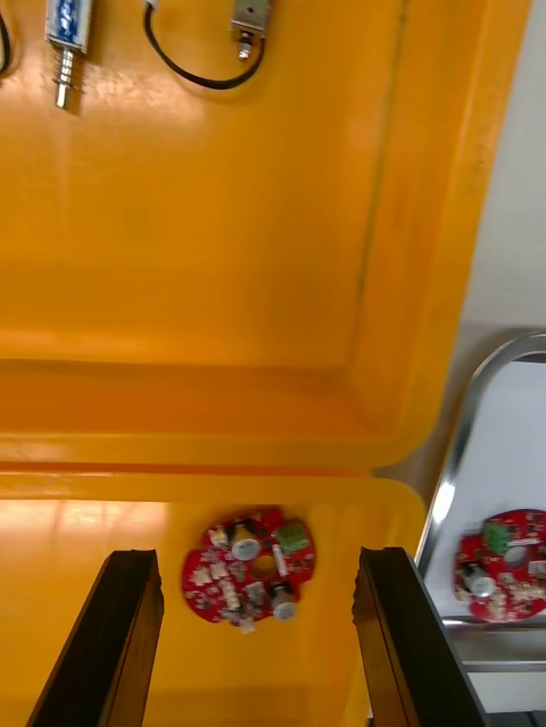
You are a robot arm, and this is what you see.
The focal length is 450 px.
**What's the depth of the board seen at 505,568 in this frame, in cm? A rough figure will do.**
Maybe 31 centimetres.

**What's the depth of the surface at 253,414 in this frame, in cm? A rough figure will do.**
Maybe 21 centimetres.

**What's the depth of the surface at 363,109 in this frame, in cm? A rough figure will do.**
Maybe 21 centimetres.

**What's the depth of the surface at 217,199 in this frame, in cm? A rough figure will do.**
Maybe 22 centimetres.

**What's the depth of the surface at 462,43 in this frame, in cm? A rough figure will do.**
Maybe 16 centimetres.

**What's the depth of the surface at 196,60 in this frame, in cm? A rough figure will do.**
Maybe 20 centimetres.

